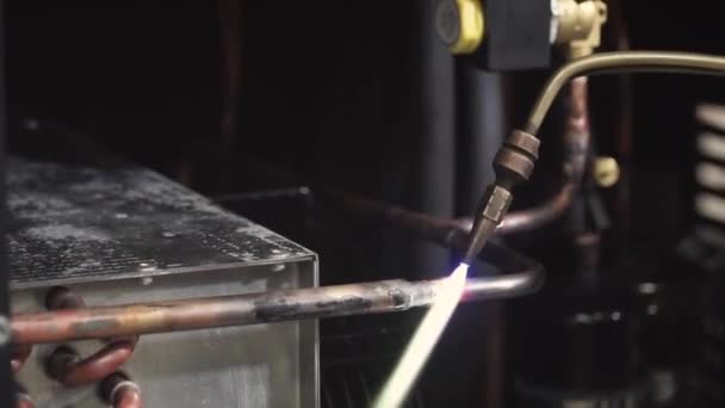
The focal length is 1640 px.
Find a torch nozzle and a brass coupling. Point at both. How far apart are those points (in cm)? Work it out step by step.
Torch nozzle: at (487, 220), depth: about 75.7 cm
Brass coupling: at (516, 159), depth: about 75.7 cm
Gap across the image: about 3.1 cm
Depth gap = 75.7 - 75.7 = 0.0 cm
Total distance = sqrt(gap across the image^2 + depth gap^2) = sqrt(3.1^2 + 0.0^2) = 3.1 cm
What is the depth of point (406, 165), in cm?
93.2
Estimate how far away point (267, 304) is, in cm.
70.4
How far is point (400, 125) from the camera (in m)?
0.938
